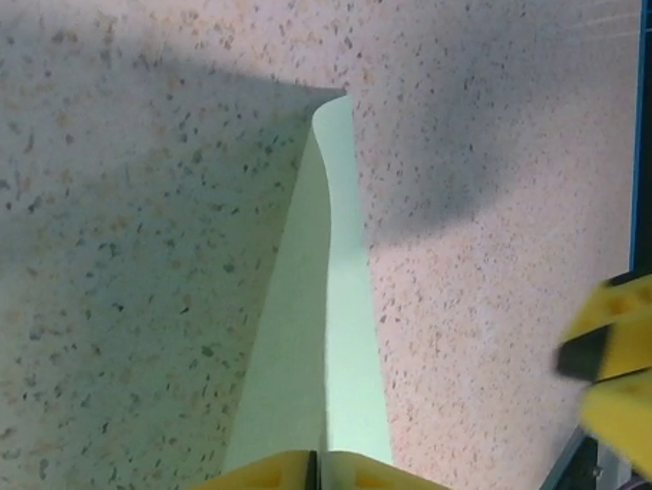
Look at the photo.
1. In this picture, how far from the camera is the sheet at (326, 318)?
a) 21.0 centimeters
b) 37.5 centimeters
a
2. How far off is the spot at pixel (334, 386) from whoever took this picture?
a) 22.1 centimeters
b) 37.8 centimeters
a
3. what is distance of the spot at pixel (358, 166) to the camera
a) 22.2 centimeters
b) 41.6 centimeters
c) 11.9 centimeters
a
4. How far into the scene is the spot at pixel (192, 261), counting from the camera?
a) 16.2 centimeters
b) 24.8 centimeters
a
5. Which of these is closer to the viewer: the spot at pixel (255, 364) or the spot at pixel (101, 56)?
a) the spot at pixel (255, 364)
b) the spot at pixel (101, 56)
b
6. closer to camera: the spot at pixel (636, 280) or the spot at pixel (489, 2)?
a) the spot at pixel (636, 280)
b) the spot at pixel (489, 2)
a
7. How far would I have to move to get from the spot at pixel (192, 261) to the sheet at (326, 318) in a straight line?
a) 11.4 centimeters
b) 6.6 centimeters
b
